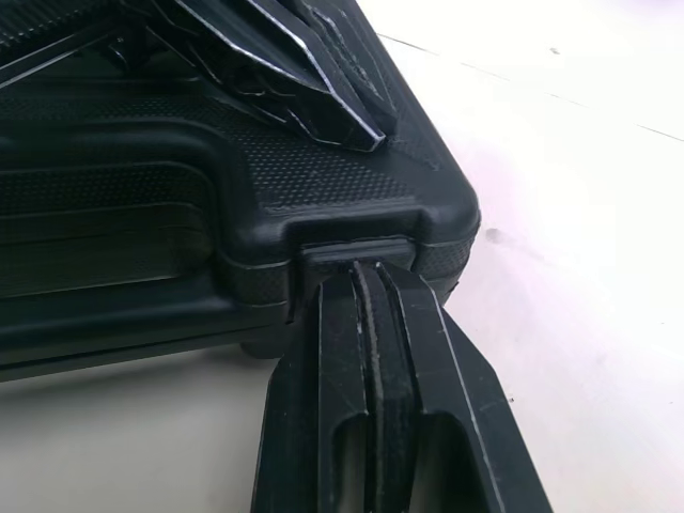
(1) In terms of distance to the camera, which is greater: pixel (x=384, y=327) or the spot at (x=353, y=252)?
Solution: the spot at (x=353, y=252)
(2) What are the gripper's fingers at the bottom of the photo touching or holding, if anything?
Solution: The latch area on the black case's edge
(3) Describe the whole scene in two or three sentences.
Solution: A black plastic case with a textured top and rounded corners sits on a white surface. Dark gripper fingers reach up from the bottom of the photo to the front edge of the case, near its corner. Another black, angular object with worn edges is over the top of the case.
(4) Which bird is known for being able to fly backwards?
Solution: The hummingbird
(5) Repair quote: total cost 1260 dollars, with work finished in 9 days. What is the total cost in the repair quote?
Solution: 1260 dollars
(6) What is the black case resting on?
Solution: A white surface
